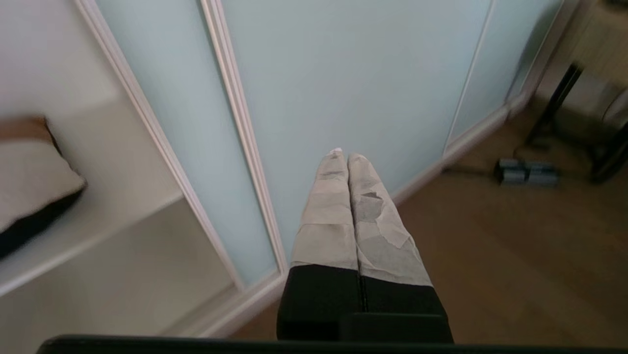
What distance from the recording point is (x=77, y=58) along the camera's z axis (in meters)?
0.76

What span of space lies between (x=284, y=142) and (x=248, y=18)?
242mm

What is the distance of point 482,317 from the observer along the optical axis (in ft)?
3.18

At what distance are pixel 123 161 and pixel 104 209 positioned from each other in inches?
5.10

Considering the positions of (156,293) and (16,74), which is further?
(156,293)

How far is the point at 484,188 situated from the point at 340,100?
3.058 ft

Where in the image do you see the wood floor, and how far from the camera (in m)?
(514, 255), 1.090 m

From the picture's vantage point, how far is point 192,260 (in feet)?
3.60

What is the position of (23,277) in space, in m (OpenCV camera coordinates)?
(-0.510, 0.178, 0.562)

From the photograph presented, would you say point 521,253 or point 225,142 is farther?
point 521,253

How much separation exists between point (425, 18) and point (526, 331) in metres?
0.93

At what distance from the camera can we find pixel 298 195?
756mm

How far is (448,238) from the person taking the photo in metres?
1.15

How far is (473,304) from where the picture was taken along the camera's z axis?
0.99m

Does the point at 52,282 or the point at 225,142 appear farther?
the point at 52,282

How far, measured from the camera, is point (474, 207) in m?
1.23

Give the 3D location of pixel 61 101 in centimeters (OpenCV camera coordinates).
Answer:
(-62.5, -18.7, 79.2)

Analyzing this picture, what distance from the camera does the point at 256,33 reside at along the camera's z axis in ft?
1.50
